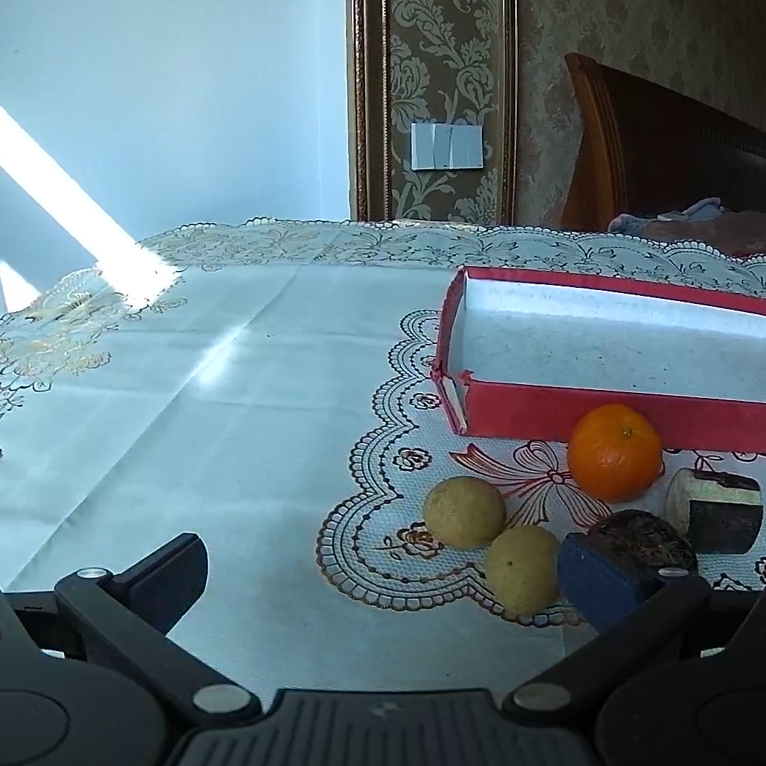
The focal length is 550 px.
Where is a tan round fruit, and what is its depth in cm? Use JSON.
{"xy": [463, 512], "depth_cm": 19.5}
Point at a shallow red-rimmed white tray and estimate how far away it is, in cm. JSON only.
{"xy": [723, 371], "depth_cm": 33.3}
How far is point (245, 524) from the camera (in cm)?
21.4
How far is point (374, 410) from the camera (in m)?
0.292
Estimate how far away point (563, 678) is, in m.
0.064
